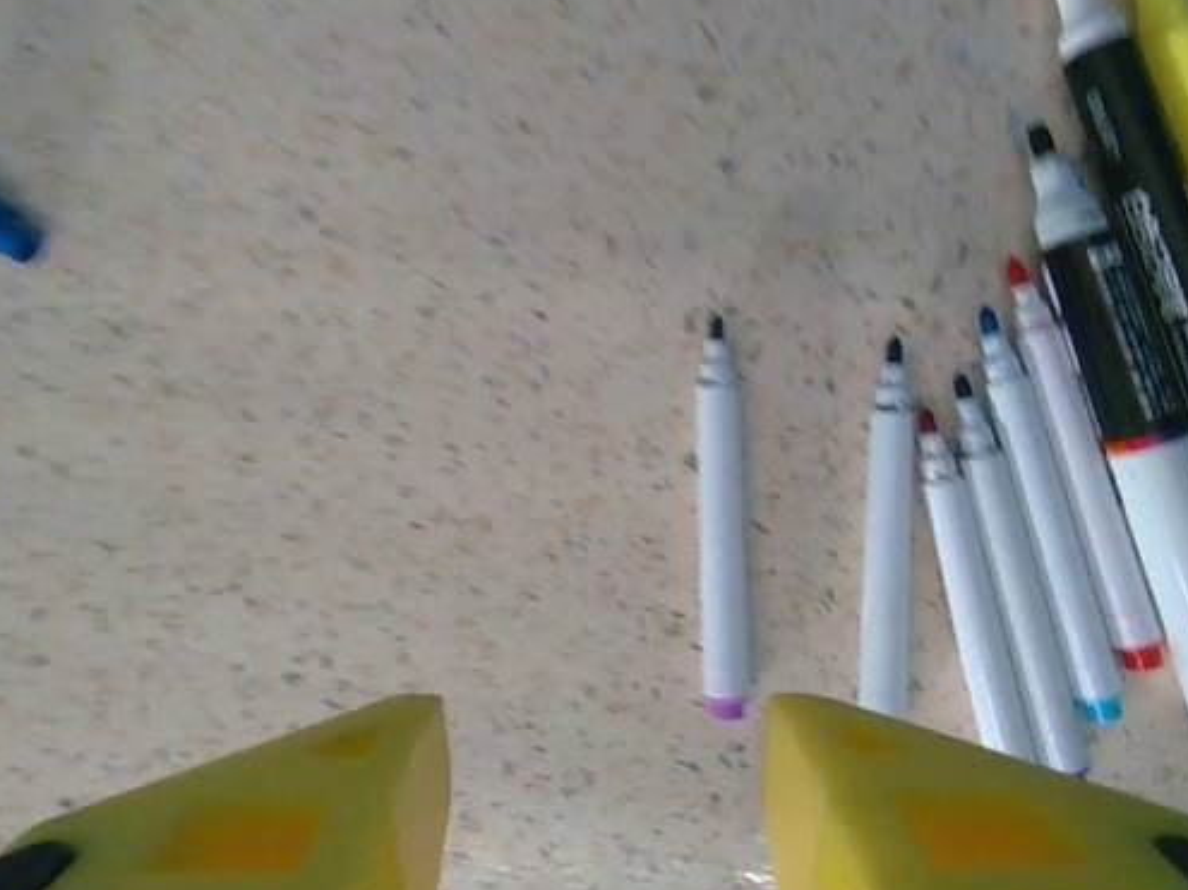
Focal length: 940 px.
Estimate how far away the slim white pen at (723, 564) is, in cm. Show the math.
True size ≈ 8.9 cm
Edge pixels: (717, 317), (728, 718)
Size in the image = sqrt((728 - 717)^2 + (718 - 317)^2) = 401 px
Depth = focal length * true size / size in the image = 940 * 8.9 / 401 = 20.9 cm
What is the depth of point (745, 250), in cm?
21.2
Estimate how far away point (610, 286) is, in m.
0.22
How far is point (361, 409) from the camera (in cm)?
22.7
